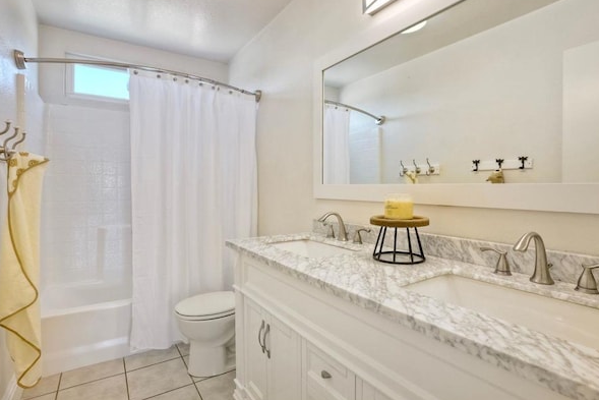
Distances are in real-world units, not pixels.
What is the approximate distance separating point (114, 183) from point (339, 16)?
2.28 metres

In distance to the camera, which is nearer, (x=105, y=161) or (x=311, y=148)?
(x=311, y=148)

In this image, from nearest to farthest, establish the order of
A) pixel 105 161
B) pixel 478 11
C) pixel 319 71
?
pixel 478 11 < pixel 319 71 < pixel 105 161

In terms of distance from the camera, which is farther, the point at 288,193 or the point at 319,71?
the point at 288,193

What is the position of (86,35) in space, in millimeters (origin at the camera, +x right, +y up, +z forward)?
(-1779, 1382, 2519)

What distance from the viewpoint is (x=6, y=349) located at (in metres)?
1.55

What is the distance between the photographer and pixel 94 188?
2.56 metres

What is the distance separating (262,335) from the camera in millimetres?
1275

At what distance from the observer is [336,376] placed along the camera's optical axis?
0.88 metres

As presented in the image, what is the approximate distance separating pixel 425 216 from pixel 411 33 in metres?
0.80

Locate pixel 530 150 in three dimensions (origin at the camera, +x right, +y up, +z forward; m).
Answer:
(0.74, 0.16, 0.91)

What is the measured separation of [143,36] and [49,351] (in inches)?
95.7

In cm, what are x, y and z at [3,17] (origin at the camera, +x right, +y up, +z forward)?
(-149, 92, 153)

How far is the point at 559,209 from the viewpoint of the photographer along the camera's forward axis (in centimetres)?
84

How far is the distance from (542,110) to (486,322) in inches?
27.9

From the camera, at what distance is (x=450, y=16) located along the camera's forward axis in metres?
1.12

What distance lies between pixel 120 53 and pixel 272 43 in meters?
1.43

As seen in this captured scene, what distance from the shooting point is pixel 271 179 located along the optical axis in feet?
7.65

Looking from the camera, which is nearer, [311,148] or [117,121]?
[311,148]

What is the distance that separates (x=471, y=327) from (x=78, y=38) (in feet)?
10.9

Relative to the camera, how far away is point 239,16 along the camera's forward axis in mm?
2218

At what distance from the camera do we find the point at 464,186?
3.52 ft

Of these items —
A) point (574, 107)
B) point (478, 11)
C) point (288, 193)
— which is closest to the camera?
point (574, 107)
